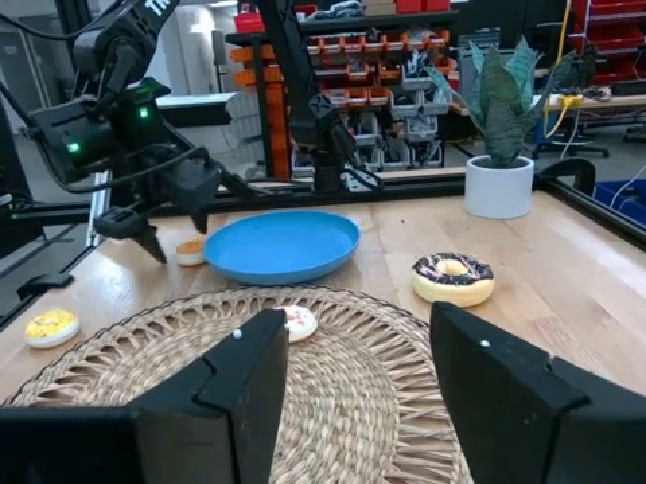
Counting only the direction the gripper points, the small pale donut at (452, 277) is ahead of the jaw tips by 29.6 centimeters.
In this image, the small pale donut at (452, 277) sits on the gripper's right.
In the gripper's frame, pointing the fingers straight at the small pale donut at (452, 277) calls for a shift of 11.7 centimeters to the right and 12.1 centimeters down.
